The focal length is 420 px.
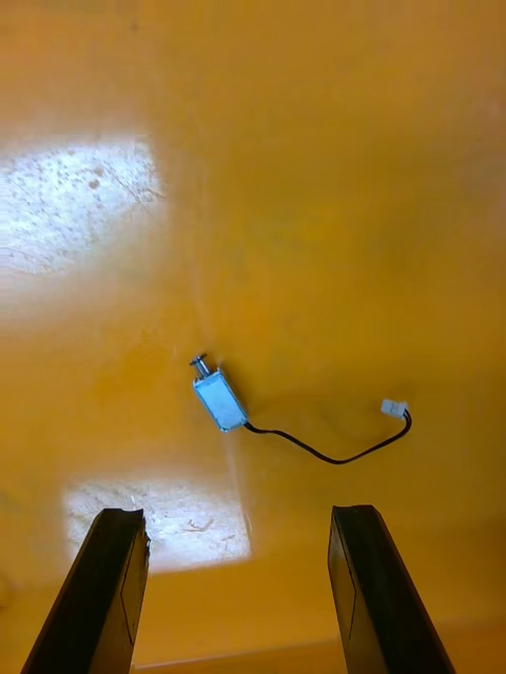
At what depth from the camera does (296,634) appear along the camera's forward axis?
0.610ft

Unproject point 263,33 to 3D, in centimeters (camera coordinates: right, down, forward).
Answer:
(0.6, -8.9, 12.4)

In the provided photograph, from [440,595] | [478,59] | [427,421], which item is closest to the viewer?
[478,59]

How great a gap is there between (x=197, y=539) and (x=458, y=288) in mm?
142

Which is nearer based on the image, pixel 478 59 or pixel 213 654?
pixel 478 59

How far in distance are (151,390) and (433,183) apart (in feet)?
0.399

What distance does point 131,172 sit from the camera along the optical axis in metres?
0.135

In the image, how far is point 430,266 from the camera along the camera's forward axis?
5.60 inches

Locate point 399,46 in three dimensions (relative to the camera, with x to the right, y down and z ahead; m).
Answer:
(0.048, -0.086, 0.125)

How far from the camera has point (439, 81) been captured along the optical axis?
0.127m

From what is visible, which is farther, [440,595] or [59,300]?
[440,595]

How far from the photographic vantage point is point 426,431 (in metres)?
0.159

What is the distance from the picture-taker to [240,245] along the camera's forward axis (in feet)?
0.462

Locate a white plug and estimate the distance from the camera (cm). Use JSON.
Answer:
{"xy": [393, 408], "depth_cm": 15.4}

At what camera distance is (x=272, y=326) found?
148 mm

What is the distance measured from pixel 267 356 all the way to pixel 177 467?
58mm

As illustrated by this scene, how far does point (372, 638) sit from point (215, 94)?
0.467ft

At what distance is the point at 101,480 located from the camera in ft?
0.541
